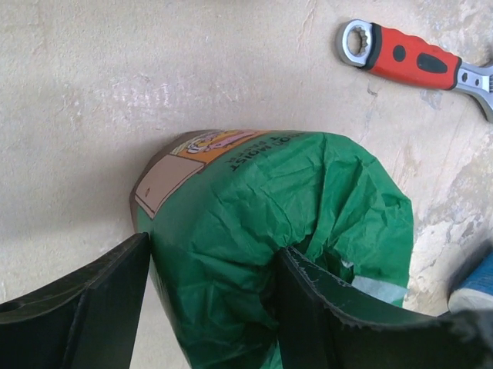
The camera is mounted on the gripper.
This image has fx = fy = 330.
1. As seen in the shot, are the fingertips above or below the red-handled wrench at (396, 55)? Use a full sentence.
In the shot, the fingertips are below the red-handled wrench at (396, 55).
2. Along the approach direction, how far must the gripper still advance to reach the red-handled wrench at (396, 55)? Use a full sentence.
The axial distance from the jaws to the red-handled wrench at (396, 55) is 6.6 in.
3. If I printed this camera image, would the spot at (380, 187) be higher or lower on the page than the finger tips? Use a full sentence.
In the camera image, the spot at (380, 187) appears higher than the finger tips.
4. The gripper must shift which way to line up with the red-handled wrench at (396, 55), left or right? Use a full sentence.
The red-handled wrench at (396, 55) is positioned to the gripper's right.
